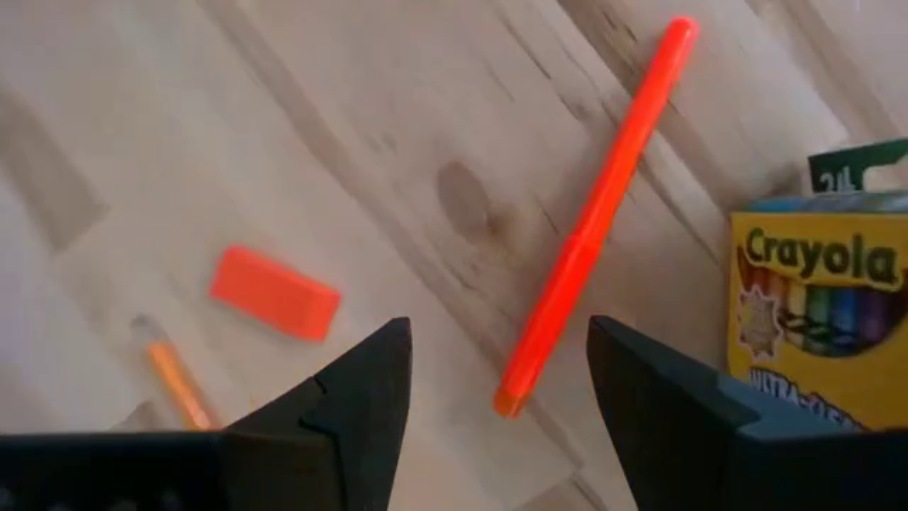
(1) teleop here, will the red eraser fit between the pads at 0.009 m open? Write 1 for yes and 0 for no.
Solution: 0
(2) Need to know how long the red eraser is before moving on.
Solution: 0.047 m
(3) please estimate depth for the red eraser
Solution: 0.172 m
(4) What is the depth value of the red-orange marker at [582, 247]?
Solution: 0.152 m
